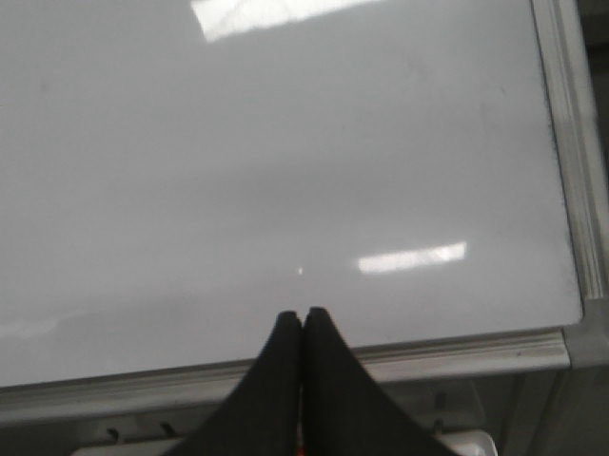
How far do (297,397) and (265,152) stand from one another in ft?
0.554

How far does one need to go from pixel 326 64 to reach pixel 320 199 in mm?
68

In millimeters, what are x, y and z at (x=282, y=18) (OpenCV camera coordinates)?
(-13, -100, 235)

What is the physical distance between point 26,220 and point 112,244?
47mm

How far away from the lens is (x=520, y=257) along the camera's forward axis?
0.222 meters

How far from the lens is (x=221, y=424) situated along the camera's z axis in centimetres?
6.8

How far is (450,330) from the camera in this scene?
0.224 meters

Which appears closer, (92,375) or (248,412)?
(248,412)

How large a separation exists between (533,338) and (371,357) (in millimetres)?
76

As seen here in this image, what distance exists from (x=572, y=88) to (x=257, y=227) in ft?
0.538

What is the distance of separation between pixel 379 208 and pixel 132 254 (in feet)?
0.411

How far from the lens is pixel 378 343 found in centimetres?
22.6

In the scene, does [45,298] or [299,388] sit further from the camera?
[45,298]

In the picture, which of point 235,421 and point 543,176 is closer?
point 235,421

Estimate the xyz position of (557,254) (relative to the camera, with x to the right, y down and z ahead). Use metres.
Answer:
(0.117, 0.017, 0.221)

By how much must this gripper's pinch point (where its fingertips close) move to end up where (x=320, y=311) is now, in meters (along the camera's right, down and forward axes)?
(0.002, -0.010, -0.007)

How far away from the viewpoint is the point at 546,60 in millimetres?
223

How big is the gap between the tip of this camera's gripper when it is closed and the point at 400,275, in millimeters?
118

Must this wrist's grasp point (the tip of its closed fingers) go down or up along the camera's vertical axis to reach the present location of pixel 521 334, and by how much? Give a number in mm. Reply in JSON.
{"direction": "down", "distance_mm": 23}

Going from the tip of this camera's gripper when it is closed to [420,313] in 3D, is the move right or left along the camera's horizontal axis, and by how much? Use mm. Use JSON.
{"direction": "right", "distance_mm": 53}

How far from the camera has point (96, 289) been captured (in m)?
0.236

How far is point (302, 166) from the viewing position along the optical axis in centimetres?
23.2

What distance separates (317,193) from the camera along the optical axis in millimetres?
231

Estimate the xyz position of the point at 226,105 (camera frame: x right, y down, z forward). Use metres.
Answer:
(-0.041, -0.056, 0.235)

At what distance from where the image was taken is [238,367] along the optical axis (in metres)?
0.230
